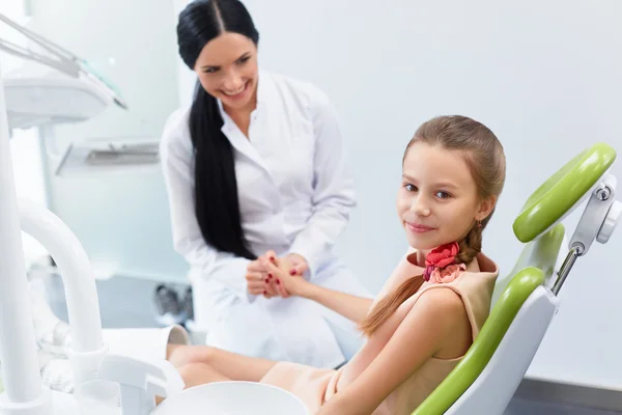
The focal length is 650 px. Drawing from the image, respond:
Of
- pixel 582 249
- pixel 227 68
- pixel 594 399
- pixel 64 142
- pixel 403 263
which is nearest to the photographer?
pixel 582 249

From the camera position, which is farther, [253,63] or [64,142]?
[64,142]

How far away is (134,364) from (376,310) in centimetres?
42

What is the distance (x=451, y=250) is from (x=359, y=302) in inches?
21.4

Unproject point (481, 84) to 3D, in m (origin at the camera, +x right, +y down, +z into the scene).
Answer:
(0.47, -0.34, 1.78)

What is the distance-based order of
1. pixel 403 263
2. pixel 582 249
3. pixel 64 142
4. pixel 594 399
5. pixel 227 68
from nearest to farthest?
1. pixel 582 249
2. pixel 403 263
3. pixel 227 68
4. pixel 594 399
5. pixel 64 142

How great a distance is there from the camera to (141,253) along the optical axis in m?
2.78

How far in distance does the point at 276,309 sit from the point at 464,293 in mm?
827

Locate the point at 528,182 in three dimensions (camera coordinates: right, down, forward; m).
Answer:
(0.61, -0.07, 1.82)

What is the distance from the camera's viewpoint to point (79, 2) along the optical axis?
7.63 ft

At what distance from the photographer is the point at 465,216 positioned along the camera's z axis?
104cm

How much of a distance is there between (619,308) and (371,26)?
1.08 metres

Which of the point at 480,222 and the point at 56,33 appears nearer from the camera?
the point at 480,222

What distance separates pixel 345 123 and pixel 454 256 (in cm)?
91

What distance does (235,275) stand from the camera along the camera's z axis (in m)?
1.78

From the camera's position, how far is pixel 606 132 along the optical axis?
5.81 ft

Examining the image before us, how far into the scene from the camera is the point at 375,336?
1.12 m

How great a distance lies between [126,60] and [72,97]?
580 millimetres

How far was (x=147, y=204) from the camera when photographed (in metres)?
2.71

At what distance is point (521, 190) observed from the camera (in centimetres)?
182

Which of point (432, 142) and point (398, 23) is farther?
point (398, 23)

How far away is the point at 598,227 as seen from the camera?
0.93m

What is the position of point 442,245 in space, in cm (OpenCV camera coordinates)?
(22, 6, 107)
